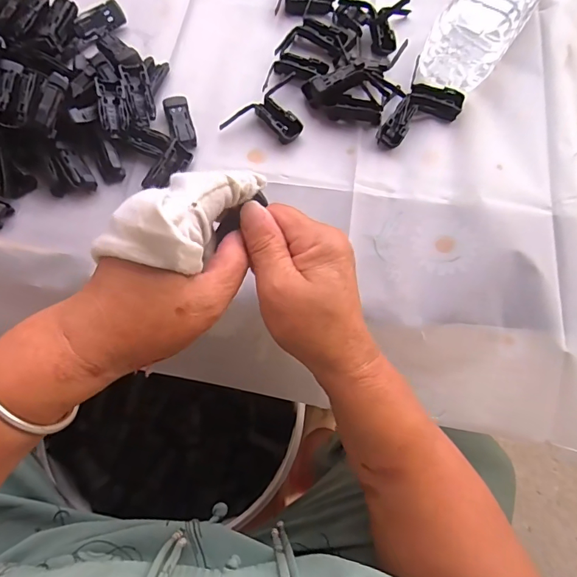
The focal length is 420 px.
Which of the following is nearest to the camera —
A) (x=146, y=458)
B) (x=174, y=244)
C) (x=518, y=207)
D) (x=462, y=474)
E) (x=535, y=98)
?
(x=174, y=244)

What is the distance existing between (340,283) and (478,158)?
0.213m

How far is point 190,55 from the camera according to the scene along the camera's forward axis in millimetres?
390

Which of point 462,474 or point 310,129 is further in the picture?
point 310,129

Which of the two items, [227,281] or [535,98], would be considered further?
[535,98]

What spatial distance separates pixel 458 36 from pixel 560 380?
11.68 inches

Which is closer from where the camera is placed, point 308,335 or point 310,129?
point 308,335

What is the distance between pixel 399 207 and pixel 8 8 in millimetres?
362

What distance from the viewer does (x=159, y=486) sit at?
43.8cm

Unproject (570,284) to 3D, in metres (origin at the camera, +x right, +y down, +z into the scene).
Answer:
(0.209, -0.003, 0.314)

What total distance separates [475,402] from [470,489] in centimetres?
7.0

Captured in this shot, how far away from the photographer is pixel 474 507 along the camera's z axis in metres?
0.257

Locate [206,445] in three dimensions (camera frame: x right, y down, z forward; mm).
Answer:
(-89, 170, 459)

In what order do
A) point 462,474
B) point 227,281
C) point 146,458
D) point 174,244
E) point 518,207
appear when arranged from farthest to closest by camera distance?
point 146,458
point 518,207
point 462,474
point 227,281
point 174,244

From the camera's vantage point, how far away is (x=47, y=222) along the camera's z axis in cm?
33.4

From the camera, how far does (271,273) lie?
23.4 cm

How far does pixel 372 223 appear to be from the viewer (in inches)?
13.29

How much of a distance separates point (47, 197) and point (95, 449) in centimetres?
26.6

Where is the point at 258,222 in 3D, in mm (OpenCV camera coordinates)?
(-17, -38, 245)

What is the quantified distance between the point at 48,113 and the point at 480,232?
0.341m

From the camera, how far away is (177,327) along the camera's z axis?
0.698 ft

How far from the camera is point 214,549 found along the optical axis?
301 millimetres

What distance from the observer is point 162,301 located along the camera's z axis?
20.7cm
